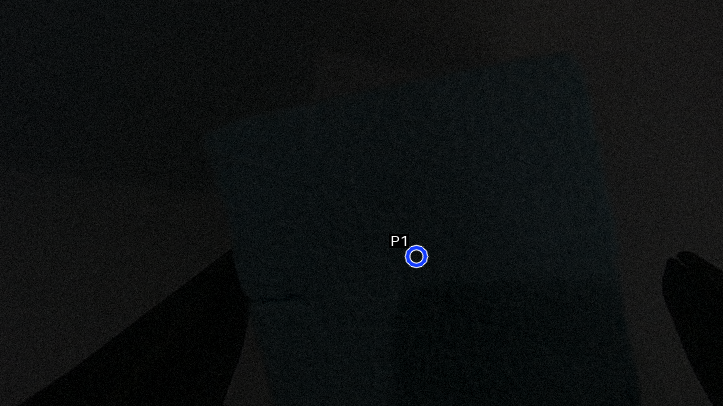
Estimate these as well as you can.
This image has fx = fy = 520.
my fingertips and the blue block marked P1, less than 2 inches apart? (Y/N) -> Y
